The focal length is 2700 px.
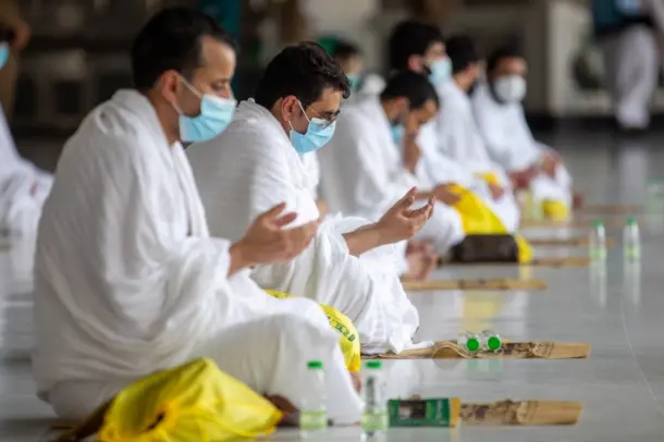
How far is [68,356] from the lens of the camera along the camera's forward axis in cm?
748

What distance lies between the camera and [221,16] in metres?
28.1

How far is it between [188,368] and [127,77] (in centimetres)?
2998

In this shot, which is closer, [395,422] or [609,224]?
[395,422]

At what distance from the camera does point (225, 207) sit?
9.15 m

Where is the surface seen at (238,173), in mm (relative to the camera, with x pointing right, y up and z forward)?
(-315, 160, 9146)

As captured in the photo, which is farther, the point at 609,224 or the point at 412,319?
the point at 609,224

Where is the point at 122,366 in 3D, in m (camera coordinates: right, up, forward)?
(-0.58, -0.40, 7.47)

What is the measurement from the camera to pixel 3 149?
1942 cm

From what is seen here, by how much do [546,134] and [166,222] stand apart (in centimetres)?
3027

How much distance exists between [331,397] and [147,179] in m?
0.84

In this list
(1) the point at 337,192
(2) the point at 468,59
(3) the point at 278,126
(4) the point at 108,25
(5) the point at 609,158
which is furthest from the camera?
(4) the point at 108,25

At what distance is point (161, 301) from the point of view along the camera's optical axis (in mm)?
7367

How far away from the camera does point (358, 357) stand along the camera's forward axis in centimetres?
872

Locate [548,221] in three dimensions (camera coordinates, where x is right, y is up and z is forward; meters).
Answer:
(1.50, 0.00, 18.79)

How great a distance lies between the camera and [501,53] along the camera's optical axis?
19810 millimetres

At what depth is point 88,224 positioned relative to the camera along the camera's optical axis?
7.32 metres

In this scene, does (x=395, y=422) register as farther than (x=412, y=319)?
No

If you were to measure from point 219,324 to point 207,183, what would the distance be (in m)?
1.81

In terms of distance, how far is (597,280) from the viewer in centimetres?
1331

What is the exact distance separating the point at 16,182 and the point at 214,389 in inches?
460

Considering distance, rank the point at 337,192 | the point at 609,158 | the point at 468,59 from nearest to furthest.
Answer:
1. the point at 337,192
2. the point at 468,59
3. the point at 609,158

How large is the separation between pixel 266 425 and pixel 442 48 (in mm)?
8391
